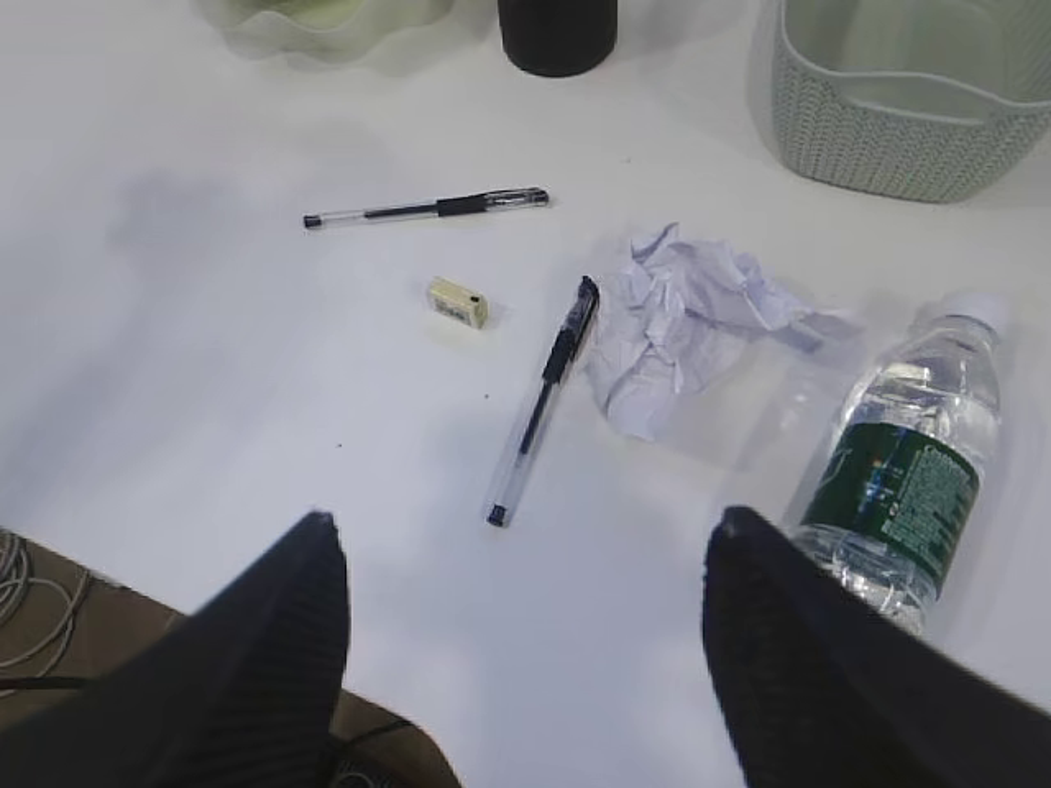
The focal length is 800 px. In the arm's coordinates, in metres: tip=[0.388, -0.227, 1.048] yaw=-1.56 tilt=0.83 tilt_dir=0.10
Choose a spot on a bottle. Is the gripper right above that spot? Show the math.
Bottle: at (884, 517)
Spot straight below the gripper: (573, 647)
Gap right in the picture ≈ 0.128 m
Gap up in the picture ≈ 0.044 m
Picture right, in the arm's axes = (cos(yaw), sin(yaw)) = (cos(-1.56), sin(-1.56)) = (0.011, -1.000)
Picture up, in the arm's axes = (-sin(yaw), cos(yaw)) = (1.000, 0.011)
Move = gap right × picture right + gap up × picture up = 0.128 × (0.011, -1.000) + 0.044 × (1.000, 0.011) = (0.045, -0.128) m
Target = tip + move = (0.388, -0.227) + (0.045, -0.128) = (0.433, -0.355) m
Length of the move = √(0.045² + (-0.128)²) = 0.136 m
Lined up (within 0.02 m)? 0.136 ≥ 0.02, so no
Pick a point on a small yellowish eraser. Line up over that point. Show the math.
Small yellowish eraser: at (450, 299)
Spot straight below the gripper: (573, 647)
Gap right in the picture ≈ -0.060 m
Gap up in the picture ≈ 0.182 m
Picture right, in the arm's axes = (cos(yaw), sin(yaw)) = (cos(-1.56), sin(-1.56)) = (0.011, -1.000)
Picture up, in the arm's axes = (-sin(yaw), cos(yaw)) = (1.000, 0.011)
Move = gap right × picture right + gap up × picture up = -0.060 × (0.011, -1.000) + 0.182 × (1.000, 0.011) = (0.181, 0.062) m
Target = tip + move = (0.388, -0.227) + (0.181, 0.062) = (0.569, -0.165) m
Length of the move = √(0.181² + 0.062²) = 0.191 m
Already lined up (within 0.02 m)? 0.191 ≥ 0.02, so no
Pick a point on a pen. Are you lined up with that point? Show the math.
Pen: at (516, 468)
Spot straight below the gripper: (573, 647)
Gap right in the picture ≈ -0.026 m
Gap up in the picture ≈ 0.088 m
Picture right, in the arm's axes = (cos(yaw), sin(yaw)) = (cos(-1.56), sin(-1.56)) = (0.011, -1.000)
Picture up, in the arm's axes = (-sin(yaw), cos(yaw)) = (1.000, 0.011)
Move = gap right × picture right + gap up × picture up = -0.026 × (0.011, -1.000) + 0.088 × (1.000, 0.011) = (0.088, 0.027) m
Target = tip + move = (0.388, -0.227) + (0.088, 0.027) = (0.476, -0.200) m
Length of the move = √(0.088² + 0.027²) = 0.092 m
Lined up (within 0.02 m)? 0.092 ≥ 0.02, so no
